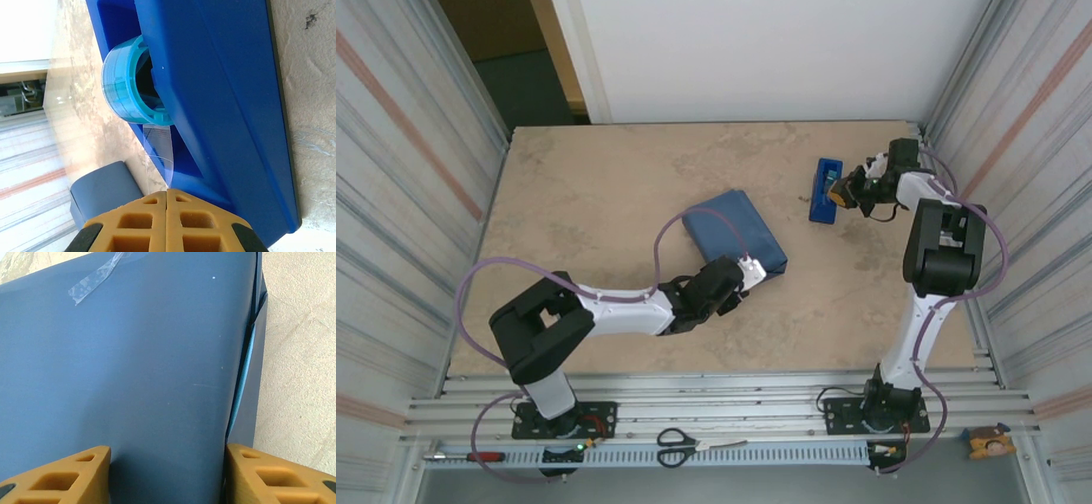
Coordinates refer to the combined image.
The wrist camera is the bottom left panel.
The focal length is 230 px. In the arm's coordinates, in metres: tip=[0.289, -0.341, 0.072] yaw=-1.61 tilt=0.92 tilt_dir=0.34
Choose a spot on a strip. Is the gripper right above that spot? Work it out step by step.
Strip: pixel (99, 275)
Spot straight below the gripper: (167, 456)
Gap right in the picture ≈ -0.034 m
Gap up in the picture ≈ 0.094 m
Picture right, in the arm's axes = (cos(yaw), sin(yaw)) = (cos(-1.61), sin(-1.61)) = (-0.039, -0.999)
Picture up, in the arm's axes = (-sin(yaw), cos(yaw)) = (0.999, -0.039)
Move = gap right · picture right + gap up · picture up = -0.034 · (-0.039, -0.999) + 0.094 · (0.999, -0.039) = (0.095, 0.030) m
Goal = tip + move = (0.289, -0.341) + (0.095, 0.030) = (0.384, -0.311) m
Distance to move = √(0.095² + 0.030²) = 0.100 m
Lined up (within 0.02 m)? 0.100 ≥ 0.02, so no
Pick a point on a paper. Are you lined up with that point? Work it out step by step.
Paper: pixel (126, 378)
Spot straight below the gripper: (167, 456)
Gap right in the picture ≈ -0.012 m
Gap up in the picture ≈ 0.031 m
Picture right, in the arm's axes = (cos(yaw), sin(yaw)) = (cos(-1.61), sin(-1.61)) = (-0.039, -0.999)
Picture up, in the arm's axes = (-sin(yaw), cos(yaw)) = (0.999, -0.039)
Move = gap right · picture right + gap up · picture up = -0.012 · (-0.039, -0.999) + 0.031 · (0.999, -0.039) = (0.031, 0.011) m
Goal = tip + move = (0.289, -0.341) + (0.031, 0.011) = (0.320, -0.330) m
Distance to move = √(0.031² + 0.011²) = 0.033 m
Lined up (within 0.02 m)? 0.033 ≥ 0.02, so no
